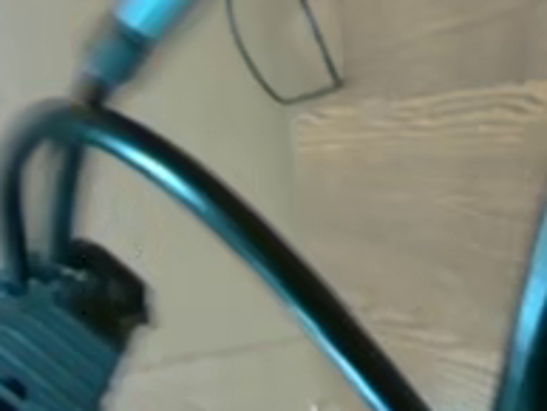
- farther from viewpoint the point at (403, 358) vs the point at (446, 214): point at (403, 358)
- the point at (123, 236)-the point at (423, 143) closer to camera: point at (423, 143)
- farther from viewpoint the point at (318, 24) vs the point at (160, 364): point at (160, 364)
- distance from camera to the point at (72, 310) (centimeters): 16
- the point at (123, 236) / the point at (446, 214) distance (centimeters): 42
